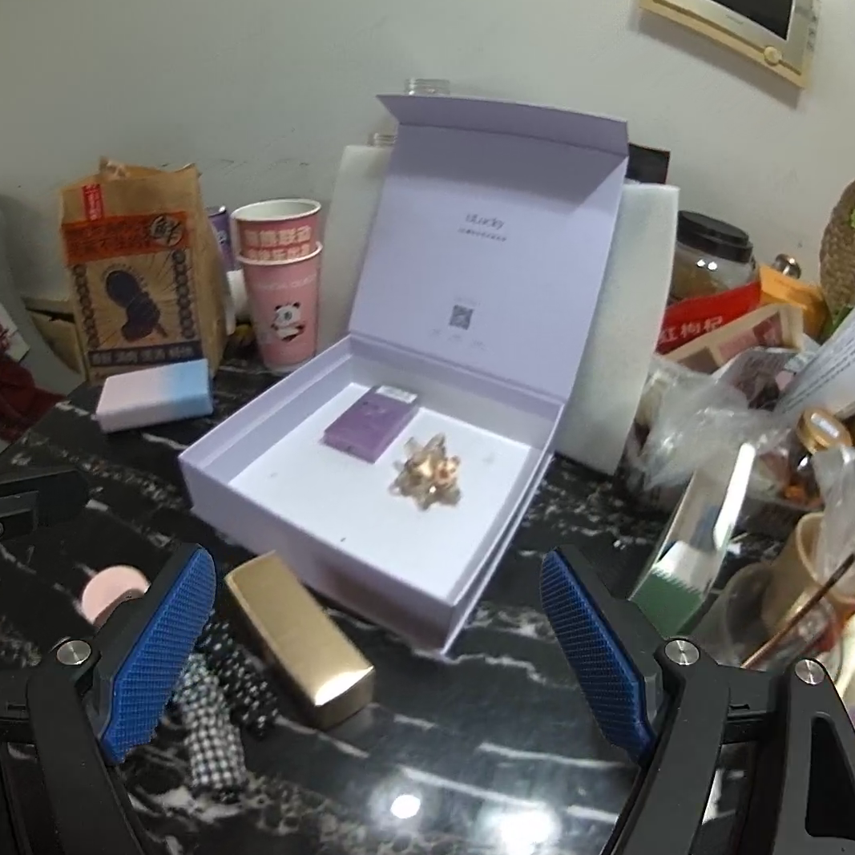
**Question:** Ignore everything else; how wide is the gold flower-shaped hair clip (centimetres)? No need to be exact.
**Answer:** 5 cm.

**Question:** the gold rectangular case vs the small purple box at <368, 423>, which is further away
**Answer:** The small purple box.

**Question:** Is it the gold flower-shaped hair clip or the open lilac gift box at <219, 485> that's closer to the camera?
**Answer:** The open lilac gift box.

